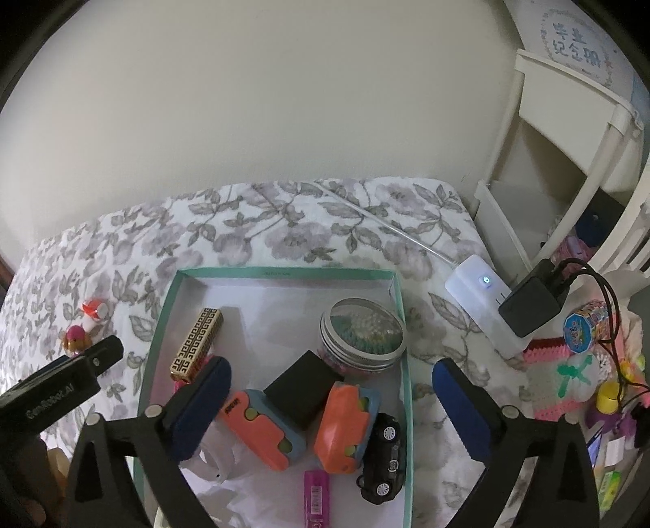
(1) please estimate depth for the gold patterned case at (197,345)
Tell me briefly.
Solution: Looks like 19.0 centimetres.
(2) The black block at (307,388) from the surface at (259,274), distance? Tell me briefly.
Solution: Looks like 12.2 centimetres.
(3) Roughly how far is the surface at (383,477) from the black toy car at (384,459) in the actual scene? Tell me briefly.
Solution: 1.4 centimetres
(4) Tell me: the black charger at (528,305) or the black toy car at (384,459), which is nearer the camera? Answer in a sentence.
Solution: Pretty sure it's the black toy car.
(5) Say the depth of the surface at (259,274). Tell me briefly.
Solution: About 24.2 centimetres.
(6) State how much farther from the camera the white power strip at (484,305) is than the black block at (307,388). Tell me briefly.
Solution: About 4.1 centimetres further away.
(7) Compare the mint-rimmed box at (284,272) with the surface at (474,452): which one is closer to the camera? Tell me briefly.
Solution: The surface at (474,452), I think.
